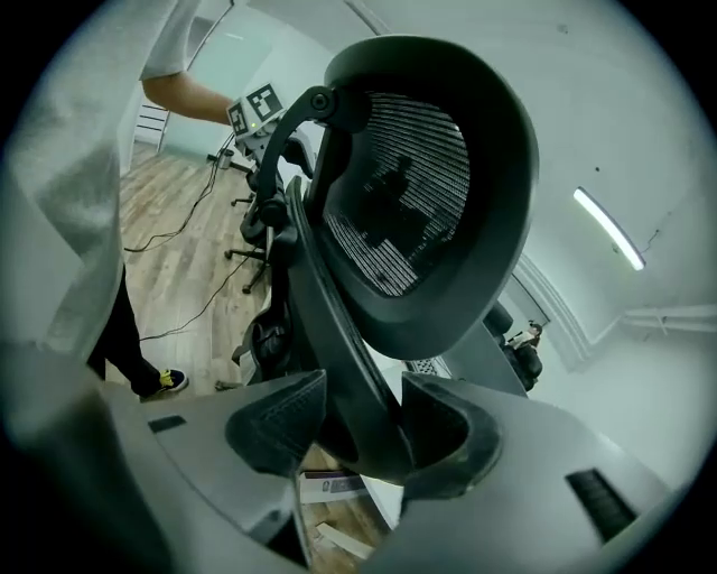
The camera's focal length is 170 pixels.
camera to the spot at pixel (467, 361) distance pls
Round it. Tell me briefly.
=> Close to 62 centimeters.
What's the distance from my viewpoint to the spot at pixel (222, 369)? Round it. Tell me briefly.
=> Maybe 74 centimeters.
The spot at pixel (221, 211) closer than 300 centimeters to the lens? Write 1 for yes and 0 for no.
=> 1
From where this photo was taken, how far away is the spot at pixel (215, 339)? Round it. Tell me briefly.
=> 81 centimeters from the camera.
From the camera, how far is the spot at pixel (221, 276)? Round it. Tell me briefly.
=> Somewhere near 109 centimeters.
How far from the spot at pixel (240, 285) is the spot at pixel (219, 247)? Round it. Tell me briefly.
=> About 46 centimeters, straight-line.
